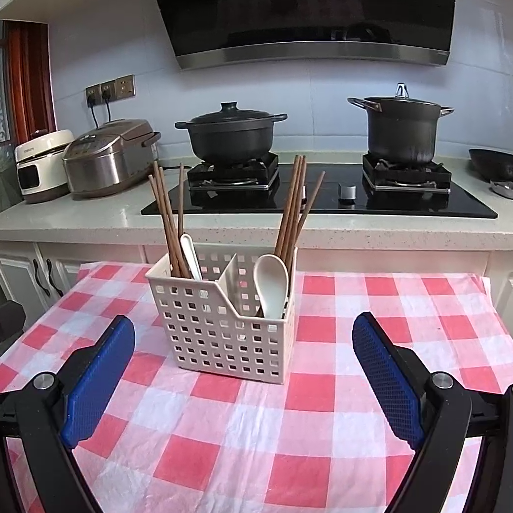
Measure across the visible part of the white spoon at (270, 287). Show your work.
Actual span ≈ 3.5 cm
Endpoints: (255, 287), (288, 287)
Span in pixels = 288 − 255 = 33 px
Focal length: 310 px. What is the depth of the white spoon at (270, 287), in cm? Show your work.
Distance = focal length × actual span ÷ span in pixels = 310 × 3.5 ÷ 33 = 32.9 cm
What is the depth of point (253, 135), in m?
0.72
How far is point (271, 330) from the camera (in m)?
0.30
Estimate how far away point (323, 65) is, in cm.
89.6
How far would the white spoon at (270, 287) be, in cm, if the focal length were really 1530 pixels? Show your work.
Distance = focal length × actual span ÷ span in pixels = 1530 × 3.5 ÷ 33 = 162.3 cm
